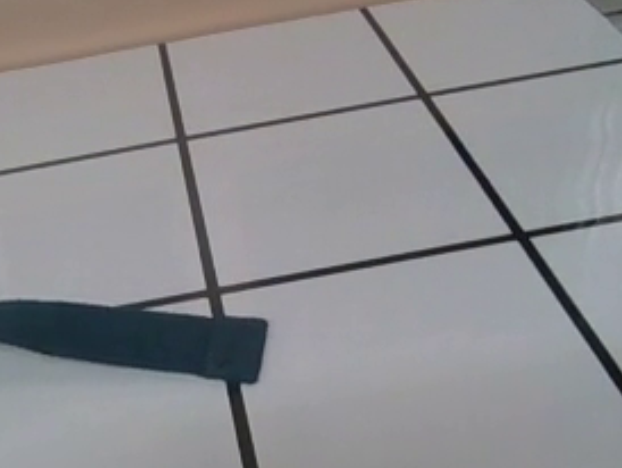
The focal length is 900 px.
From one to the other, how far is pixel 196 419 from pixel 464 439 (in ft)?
0.230

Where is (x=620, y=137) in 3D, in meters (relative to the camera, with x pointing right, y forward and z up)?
(0.111, 0.345, 0.034)

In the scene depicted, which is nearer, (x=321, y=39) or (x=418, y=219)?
(x=418, y=219)

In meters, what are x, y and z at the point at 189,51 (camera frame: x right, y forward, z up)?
(-0.059, 0.431, 0.086)

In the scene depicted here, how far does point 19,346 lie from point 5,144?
0.135m

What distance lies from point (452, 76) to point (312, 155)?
3.25 inches

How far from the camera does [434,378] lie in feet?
0.815

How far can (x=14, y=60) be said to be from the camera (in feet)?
1.504

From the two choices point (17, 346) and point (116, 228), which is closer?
point (17, 346)

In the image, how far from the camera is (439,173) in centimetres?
33.1

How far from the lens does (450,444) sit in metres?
0.229

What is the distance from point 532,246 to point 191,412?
123 mm

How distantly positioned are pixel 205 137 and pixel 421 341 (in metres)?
0.144

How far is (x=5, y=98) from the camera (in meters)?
0.406

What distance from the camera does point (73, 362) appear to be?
26.0cm

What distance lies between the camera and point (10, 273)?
0.973 ft

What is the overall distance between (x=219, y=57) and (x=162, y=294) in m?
0.172

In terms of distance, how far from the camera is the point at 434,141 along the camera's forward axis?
349 mm

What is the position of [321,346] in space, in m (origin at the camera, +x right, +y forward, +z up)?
(0.003, 0.261, -0.033)

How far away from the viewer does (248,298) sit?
0.280 metres

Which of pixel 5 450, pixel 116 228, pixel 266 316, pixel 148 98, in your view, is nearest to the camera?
pixel 5 450

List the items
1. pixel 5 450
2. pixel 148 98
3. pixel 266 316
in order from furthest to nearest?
pixel 148 98, pixel 266 316, pixel 5 450

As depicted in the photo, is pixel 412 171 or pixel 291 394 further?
pixel 412 171
